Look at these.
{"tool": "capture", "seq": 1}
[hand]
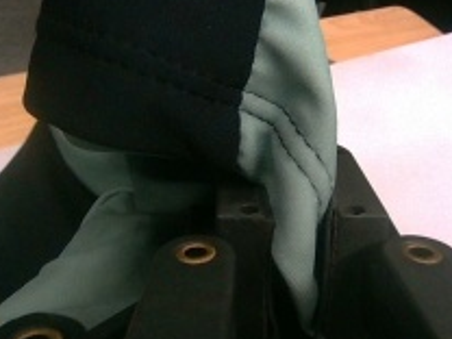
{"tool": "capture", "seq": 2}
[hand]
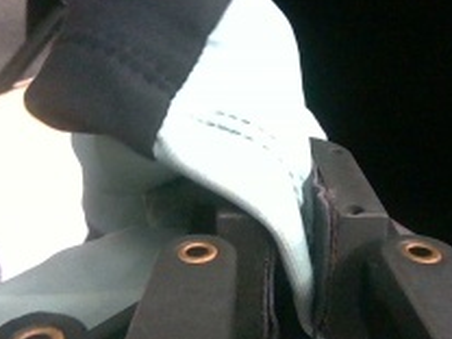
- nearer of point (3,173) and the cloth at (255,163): the cloth at (255,163)
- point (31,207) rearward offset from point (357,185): 267 millimetres
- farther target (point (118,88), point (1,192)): point (1,192)
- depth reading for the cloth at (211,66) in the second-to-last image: 87 millimetres
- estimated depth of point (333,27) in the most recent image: 869 millimetres
